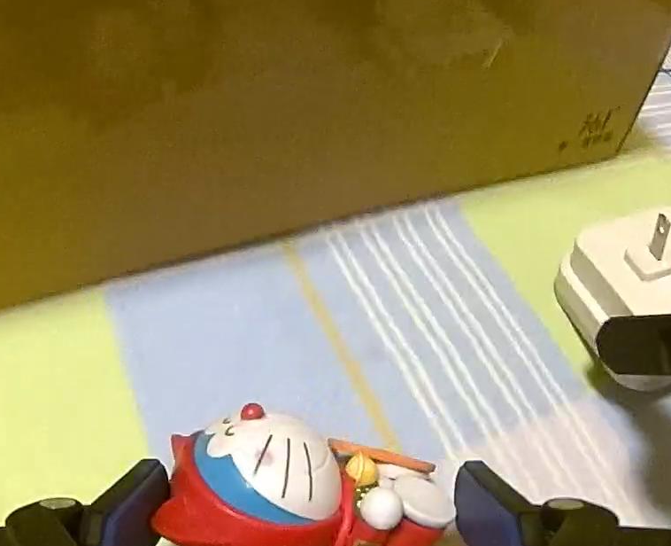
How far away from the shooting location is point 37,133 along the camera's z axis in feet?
0.547

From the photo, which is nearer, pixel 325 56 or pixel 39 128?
pixel 39 128

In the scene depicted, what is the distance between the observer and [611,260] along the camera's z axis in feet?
0.697

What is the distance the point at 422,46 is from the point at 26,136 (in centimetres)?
12.4

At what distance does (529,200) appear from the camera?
281 millimetres

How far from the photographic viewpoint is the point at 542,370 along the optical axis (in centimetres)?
22.5

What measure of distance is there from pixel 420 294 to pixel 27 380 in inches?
5.53

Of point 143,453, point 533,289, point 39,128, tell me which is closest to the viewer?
point 39,128

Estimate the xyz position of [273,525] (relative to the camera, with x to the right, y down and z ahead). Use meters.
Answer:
(-0.013, 0.052, 0.129)

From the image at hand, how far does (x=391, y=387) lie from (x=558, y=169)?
0.491 ft

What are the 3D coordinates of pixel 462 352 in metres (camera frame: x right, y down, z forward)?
(0.044, 0.027, 0.225)

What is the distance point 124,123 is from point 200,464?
99 millimetres

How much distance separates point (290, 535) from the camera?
13.0 cm

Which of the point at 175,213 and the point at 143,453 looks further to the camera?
the point at 175,213

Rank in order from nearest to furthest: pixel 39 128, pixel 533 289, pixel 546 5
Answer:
pixel 39 128 → pixel 546 5 → pixel 533 289

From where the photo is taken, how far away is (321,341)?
0.728 ft

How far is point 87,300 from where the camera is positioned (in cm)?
22.0

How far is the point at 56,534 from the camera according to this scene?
0.286 feet

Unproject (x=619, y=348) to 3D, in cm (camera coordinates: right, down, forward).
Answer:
(9.0, 2.3, 19.5)

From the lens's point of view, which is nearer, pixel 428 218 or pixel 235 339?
pixel 235 339

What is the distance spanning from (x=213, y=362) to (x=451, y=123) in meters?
0.121

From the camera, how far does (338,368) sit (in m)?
0.216

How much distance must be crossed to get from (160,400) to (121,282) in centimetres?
5.1
